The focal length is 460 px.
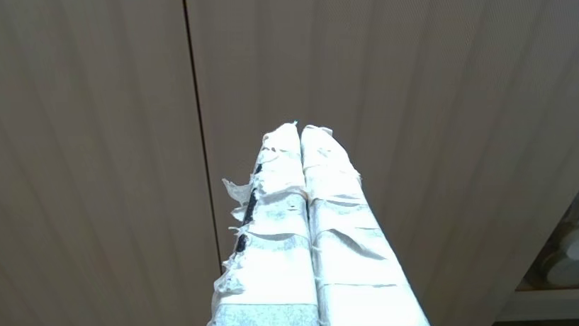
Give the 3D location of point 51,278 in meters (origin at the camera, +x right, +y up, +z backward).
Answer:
(-0.322, -0.156, -0.596)

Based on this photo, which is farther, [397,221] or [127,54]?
[397,221]

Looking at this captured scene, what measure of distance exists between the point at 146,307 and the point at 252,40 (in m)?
0.45

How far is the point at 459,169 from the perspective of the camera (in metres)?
0.51

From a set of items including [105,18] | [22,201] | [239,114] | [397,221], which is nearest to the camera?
[105,18]

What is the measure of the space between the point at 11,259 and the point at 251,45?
429 millimetres

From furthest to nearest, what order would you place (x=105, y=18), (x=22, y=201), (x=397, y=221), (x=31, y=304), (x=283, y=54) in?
(x=31, y=304) > (x=397, y=221) > (x=22, y=201) > (x=283, y=54) > (x=105, y=18)

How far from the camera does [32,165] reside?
0.46 m

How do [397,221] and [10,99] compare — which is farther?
[397,221]

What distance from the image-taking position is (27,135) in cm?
43.1

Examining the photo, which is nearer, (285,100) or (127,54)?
(127,54)

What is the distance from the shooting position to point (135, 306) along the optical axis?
25.82 inches

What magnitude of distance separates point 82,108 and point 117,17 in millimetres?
102

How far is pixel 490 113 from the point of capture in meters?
0.46

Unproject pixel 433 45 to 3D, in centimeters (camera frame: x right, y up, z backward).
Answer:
(12.1, 10.0, -40.2)

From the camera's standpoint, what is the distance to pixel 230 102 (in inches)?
16.73

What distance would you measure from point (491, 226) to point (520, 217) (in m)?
0.03

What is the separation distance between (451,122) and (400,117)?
53 millimetres

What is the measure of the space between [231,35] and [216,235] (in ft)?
0.87

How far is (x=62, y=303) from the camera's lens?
0.64m

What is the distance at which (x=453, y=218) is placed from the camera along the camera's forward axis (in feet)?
1.85

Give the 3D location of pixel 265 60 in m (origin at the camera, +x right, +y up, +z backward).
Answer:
(-0.022, 0.088, -0.399)

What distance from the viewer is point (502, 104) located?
45.1cm
